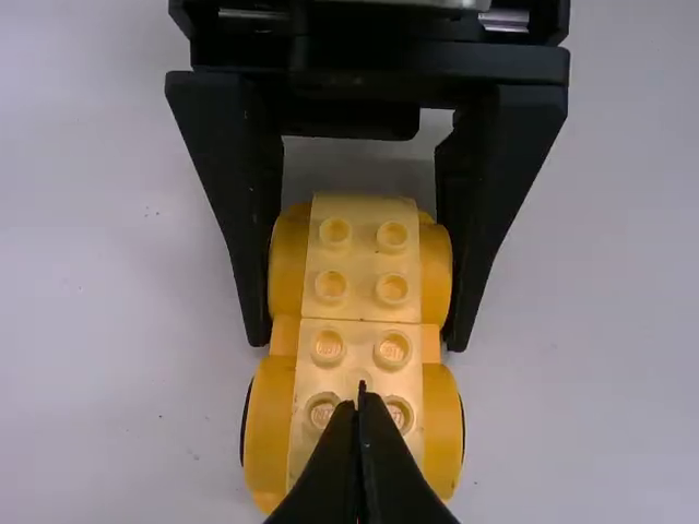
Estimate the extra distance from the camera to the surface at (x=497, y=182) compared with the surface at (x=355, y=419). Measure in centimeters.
3.1 cm
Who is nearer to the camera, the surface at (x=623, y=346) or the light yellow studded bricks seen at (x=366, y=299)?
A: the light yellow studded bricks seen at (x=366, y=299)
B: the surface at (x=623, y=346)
A
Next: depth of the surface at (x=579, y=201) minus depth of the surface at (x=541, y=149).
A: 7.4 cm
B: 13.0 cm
A
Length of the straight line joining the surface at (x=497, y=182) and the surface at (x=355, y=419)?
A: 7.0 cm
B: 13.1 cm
A
